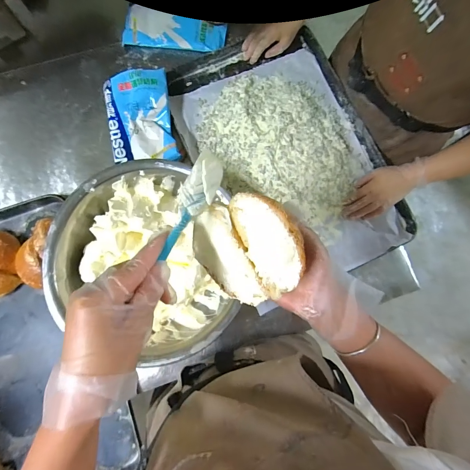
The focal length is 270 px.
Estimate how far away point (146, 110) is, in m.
0.59
